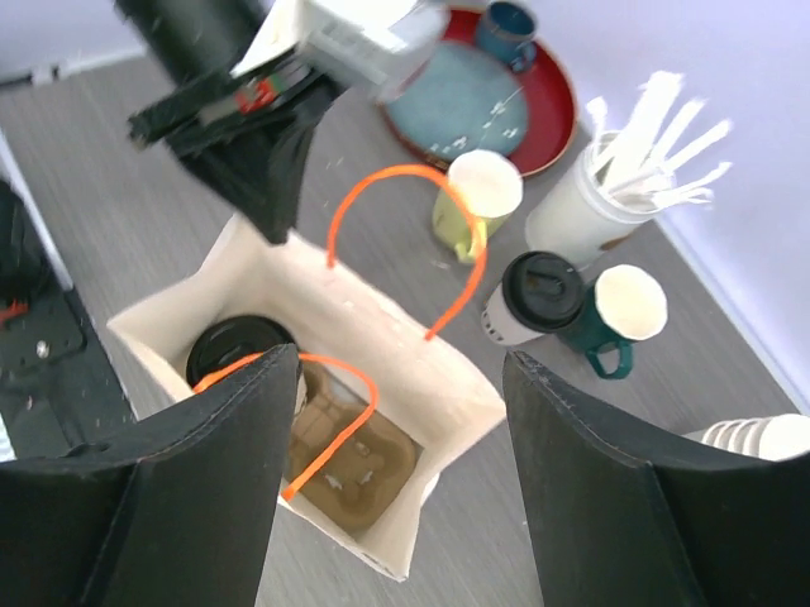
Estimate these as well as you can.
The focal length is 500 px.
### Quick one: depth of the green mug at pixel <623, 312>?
517 mm

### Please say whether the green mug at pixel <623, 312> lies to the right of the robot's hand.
Yes

